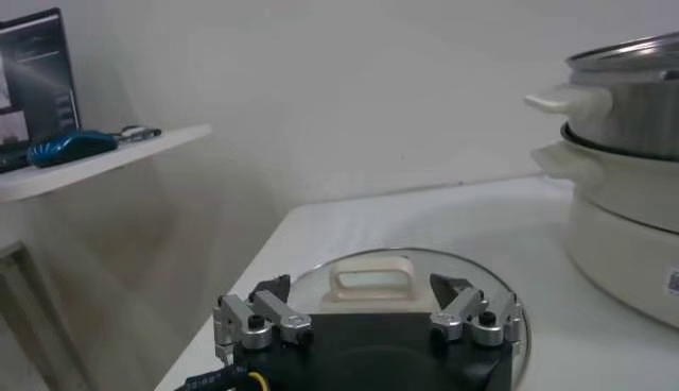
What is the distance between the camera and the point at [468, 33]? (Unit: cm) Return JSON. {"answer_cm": 59.9}
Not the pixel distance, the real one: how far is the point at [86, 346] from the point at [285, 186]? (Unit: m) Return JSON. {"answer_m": 0.842}
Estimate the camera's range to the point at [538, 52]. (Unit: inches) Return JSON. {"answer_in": 23.3}
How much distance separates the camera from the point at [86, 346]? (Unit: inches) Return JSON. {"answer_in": 40.5}
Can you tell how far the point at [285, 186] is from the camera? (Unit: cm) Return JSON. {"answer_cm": 75.2}
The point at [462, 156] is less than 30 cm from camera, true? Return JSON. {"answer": false}
